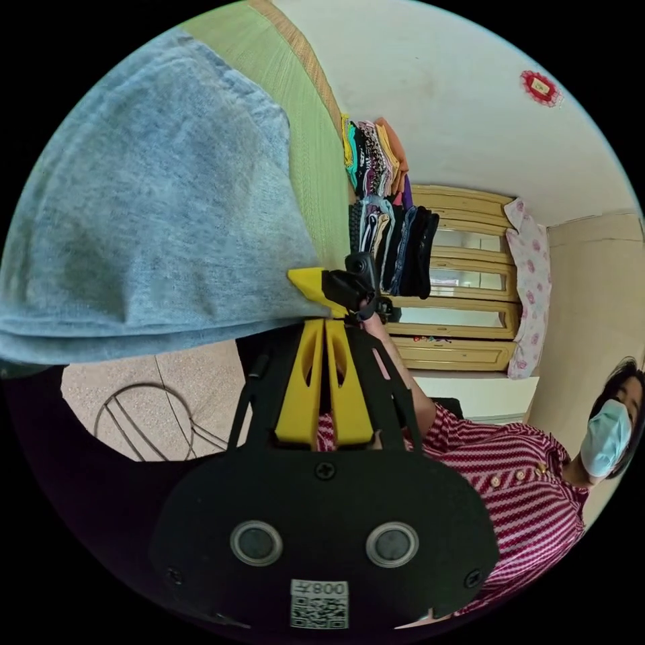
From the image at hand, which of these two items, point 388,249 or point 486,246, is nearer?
point 388,249

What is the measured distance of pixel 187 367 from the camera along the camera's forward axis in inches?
24.84

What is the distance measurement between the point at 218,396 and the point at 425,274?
113.8 cm

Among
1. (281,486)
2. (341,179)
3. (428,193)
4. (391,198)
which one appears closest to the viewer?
(281,486)

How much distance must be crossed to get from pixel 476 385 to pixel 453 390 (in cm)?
27.3

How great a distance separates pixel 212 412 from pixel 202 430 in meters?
0.101

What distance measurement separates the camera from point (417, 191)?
1359mm

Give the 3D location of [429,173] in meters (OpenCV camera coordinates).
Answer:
(0.879, -1.308, 1.121)

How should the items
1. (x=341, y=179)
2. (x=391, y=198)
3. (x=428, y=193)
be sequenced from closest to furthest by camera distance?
(x=341, y=179) < (x=391, y=198) < (x=428, y=193)

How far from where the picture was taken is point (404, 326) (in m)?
1.739

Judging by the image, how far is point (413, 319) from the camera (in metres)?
1.736

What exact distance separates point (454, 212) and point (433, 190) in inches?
11.25

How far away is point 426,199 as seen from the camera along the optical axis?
1.352 meters

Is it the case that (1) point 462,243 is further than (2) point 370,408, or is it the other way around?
(1) point 462,243

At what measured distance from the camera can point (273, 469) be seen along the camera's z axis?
46 millimetres

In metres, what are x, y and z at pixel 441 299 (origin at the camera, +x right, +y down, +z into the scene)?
(1.105, -0.269, 1.588)

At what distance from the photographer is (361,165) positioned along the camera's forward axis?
2.316 ft

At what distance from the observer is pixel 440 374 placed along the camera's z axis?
1.735 meters

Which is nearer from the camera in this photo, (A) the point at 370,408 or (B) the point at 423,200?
(A) the point at 370,408

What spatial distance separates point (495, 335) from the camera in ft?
4.623

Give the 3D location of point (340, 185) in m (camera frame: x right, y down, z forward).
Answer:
(0.065, -0.597, 0.655)

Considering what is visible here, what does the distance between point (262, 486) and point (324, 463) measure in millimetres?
20

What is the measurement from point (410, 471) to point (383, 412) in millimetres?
27
